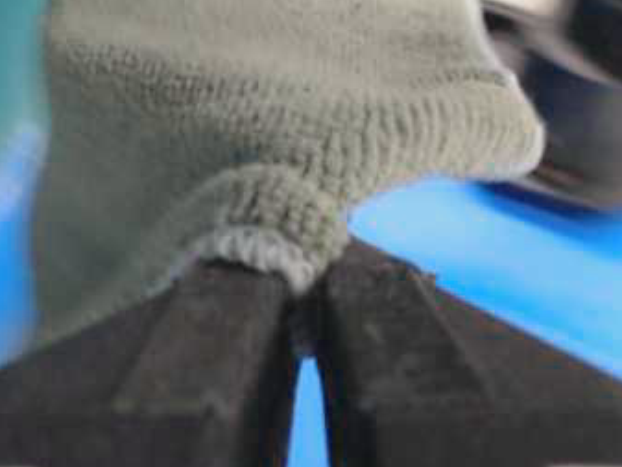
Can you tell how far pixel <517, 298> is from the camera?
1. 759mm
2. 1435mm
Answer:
1
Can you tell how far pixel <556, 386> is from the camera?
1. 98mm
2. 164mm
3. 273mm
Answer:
1
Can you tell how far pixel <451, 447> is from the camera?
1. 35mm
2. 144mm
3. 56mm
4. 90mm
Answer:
4
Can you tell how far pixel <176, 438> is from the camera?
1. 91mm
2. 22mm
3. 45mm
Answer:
1
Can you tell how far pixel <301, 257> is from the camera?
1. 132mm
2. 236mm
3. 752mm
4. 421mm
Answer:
1
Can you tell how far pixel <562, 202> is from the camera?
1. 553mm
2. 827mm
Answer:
2
